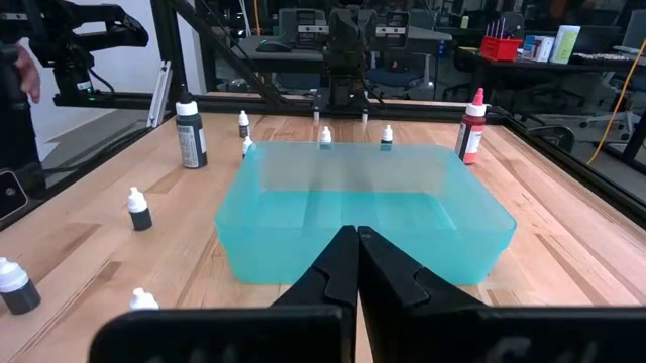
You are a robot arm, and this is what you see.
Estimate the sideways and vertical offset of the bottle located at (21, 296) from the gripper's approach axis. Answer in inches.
Aligning the claw with the bottle located at (21, 296) in the gripper frame takes 9.8 in to the left and 4.6 in down.
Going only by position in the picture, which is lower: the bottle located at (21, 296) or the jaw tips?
The bottle located at (21, 296) is lower in the picture.
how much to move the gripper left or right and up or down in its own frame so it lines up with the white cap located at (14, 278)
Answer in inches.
Shift 9.8 in to the left and 3.9 in down.
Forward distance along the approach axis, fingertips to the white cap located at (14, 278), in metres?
Something like 0.109 m.
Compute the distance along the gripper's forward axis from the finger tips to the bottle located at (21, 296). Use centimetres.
Approx. 10.9 cm.
